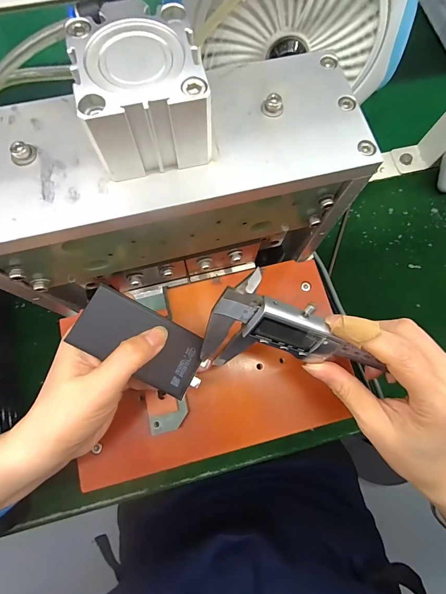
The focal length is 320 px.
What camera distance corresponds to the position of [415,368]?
178mm

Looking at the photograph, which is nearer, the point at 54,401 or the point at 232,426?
the point at 54,401

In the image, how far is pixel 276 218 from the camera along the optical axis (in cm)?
21.0

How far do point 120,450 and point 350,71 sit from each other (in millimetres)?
423

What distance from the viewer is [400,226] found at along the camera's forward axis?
16.75 inches

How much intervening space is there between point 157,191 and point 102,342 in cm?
10.4

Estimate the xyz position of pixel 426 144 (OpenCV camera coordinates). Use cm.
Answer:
(27.8, -20.9, 43.6)

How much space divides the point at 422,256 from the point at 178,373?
36.3 cm

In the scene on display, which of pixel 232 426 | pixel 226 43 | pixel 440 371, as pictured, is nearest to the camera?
pixel 440 371

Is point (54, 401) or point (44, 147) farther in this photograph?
point (54, 401)

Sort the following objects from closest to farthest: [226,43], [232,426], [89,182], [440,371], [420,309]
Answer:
1. [89,182]
2. [440,371]
3. [232,426]
4. [226,43]
5. [420,309]

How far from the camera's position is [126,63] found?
12.8cm

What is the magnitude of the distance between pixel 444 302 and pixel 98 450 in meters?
0.413

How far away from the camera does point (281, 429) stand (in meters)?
0.264

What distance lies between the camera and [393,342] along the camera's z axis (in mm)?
180

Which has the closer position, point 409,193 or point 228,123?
point 228,123

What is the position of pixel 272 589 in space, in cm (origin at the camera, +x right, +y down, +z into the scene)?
(3.4, 19.6, 22.3)

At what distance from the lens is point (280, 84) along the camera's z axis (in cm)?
17.7

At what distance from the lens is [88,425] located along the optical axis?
196mm

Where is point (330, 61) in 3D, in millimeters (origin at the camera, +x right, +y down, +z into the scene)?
(62, -136, 182)

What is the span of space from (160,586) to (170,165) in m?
0.274

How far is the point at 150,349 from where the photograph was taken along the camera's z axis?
20.6cm

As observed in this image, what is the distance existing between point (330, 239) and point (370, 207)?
0.245 feet
